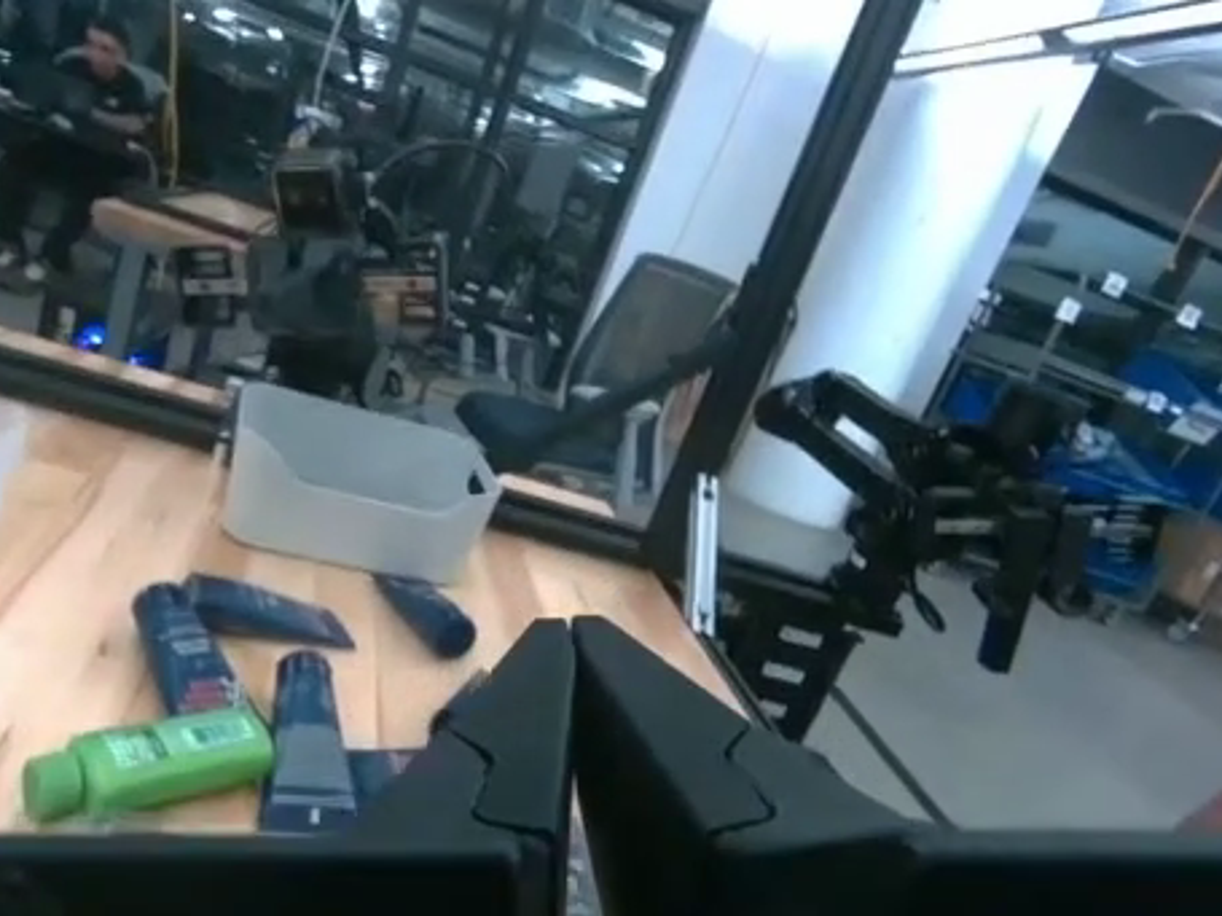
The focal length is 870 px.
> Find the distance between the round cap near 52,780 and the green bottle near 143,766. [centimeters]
Roughly 3.3 cm.
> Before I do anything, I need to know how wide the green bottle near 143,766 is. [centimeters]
Roughly 3.3 cm.
